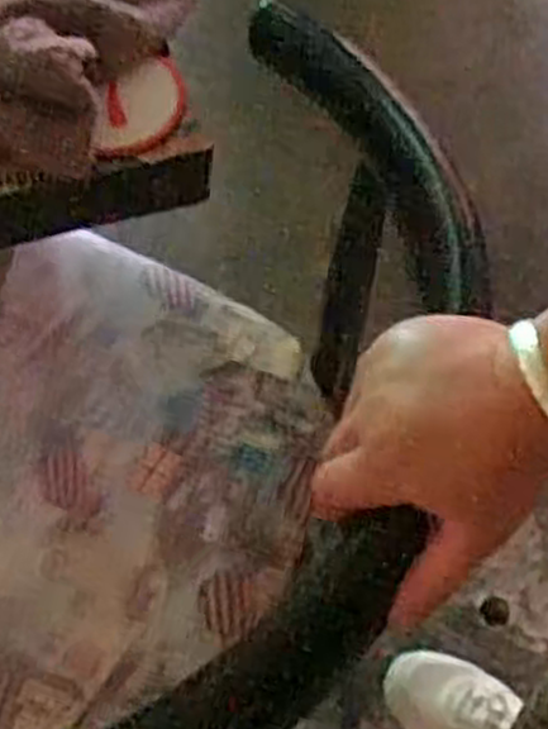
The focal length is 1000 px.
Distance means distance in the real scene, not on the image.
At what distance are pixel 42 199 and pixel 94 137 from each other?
1.72 inches

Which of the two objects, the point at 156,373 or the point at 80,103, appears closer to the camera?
the point at 80,103

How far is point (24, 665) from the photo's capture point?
0.668 metres

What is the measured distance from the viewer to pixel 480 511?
394 millimetres

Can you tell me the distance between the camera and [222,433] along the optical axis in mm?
765

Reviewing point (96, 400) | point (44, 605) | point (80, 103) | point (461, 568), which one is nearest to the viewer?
point (461, 568)

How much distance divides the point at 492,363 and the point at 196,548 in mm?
375

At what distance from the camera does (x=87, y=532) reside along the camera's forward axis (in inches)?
28.19

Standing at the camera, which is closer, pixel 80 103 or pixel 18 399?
pixel 80 103

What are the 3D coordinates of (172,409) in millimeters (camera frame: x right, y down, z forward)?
(-78, 34, 767)

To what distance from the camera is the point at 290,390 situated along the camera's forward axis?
2.627ft

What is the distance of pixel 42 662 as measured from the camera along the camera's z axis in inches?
26.39

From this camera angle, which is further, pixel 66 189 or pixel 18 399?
pixel 18 399

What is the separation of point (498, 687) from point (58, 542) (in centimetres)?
53.2

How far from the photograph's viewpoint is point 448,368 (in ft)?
1.302

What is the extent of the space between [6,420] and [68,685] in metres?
0.197

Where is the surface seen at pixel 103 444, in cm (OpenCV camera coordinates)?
(-12.7, 6.0, 74.2)

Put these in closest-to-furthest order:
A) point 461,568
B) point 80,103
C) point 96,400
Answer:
point 461,568 → point 80,103 → point 96,400

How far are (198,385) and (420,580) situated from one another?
40.2 cm

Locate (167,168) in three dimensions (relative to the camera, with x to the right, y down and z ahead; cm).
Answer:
(-5.7, -10.5, 52.9)

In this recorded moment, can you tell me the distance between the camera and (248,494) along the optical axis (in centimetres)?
74.2

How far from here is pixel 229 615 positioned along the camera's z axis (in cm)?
71.9

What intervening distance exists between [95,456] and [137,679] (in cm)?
15.9
